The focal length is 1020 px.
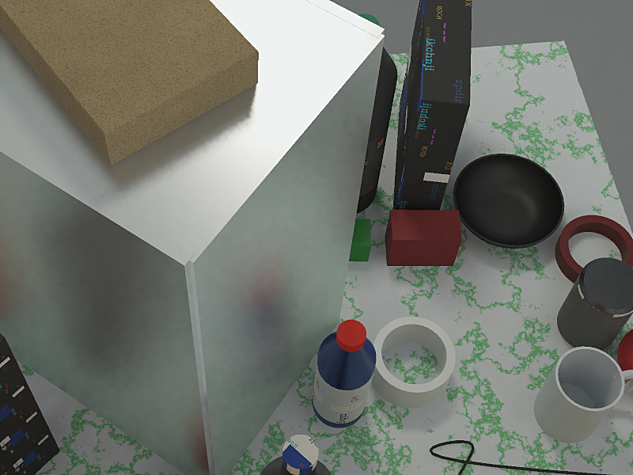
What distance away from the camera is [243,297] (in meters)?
0.839

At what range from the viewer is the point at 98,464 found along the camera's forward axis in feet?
3.742

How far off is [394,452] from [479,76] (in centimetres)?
57.8

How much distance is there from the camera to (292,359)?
1.126m

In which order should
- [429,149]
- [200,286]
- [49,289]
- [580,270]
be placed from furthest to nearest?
[580,270]
[429,149]
[49,289]
[200,286]

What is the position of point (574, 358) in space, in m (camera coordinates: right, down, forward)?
(0.292, 0.136, 1.154)

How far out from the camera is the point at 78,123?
74.5 cm

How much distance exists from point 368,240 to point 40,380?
42.5cm

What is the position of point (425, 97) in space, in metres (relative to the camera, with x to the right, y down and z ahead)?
(0.118, -0.151, 1.103)

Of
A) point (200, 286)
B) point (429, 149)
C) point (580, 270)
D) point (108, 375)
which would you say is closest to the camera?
point (200, 286)

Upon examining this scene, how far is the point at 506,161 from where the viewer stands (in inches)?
53.12

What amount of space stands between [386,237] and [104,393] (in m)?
0.415

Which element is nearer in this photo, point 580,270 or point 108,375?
point 108,375

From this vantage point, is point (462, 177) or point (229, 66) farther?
point (462, 177)

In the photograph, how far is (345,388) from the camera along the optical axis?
42.36 inches

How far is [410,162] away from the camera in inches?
47.34

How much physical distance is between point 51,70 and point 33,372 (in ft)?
1.836

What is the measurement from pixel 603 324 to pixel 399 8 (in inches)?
63.84

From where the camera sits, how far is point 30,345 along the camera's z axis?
111.1cm

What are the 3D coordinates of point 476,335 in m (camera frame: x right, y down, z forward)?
(0.196, 0.119, 1.248)

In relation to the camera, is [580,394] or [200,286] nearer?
[200,286]

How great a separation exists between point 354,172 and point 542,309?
43.5 cm

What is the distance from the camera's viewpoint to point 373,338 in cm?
123.8
